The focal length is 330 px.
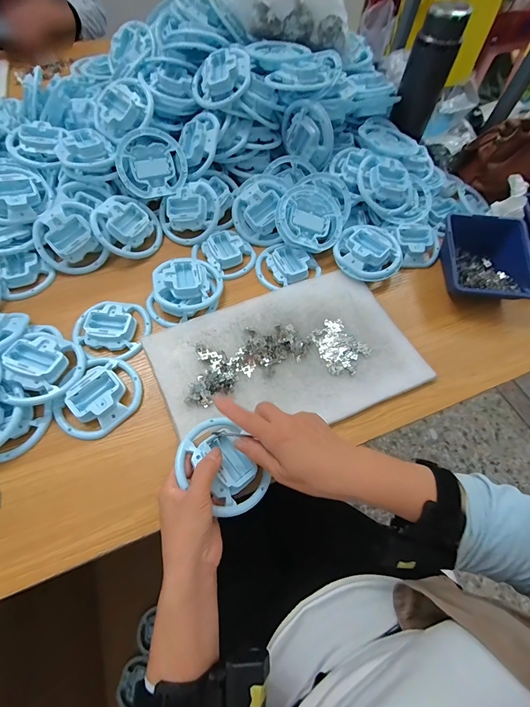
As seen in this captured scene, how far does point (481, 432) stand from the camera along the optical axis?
1.117m

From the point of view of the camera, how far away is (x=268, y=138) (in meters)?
0.563

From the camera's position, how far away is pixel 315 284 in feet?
1.657

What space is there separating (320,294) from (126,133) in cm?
38.5

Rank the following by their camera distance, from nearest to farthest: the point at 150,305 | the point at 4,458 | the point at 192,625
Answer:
the point at 192,625
the point at 4,458
the point at 150,305

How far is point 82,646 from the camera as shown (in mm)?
731

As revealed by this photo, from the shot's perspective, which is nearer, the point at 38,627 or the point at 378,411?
the point at 378,411

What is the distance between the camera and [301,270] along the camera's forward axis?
50.2 centimetres

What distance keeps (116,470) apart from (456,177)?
2.443 ft

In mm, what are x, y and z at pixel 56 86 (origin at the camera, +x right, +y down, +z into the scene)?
(-359, -459, 561)

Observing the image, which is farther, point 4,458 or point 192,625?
point 4,458

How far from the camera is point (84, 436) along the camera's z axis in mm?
384

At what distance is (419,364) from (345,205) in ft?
0.932

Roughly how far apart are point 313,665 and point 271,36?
0.908 metres

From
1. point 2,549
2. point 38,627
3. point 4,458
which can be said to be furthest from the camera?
point 38,627

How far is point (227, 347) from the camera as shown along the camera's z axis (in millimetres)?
446

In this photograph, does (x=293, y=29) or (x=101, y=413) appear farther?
(x=293, y=29)

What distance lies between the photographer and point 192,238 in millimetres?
529

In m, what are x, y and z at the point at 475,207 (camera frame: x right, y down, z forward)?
(0.370, -0.256, 0.571)

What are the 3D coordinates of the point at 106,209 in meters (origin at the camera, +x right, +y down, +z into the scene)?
(-0.238, -0.216, 0.490)

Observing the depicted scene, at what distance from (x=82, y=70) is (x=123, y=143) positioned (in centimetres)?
43.1

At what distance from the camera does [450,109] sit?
586 millimetres

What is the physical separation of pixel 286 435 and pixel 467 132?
70.0 centimetres
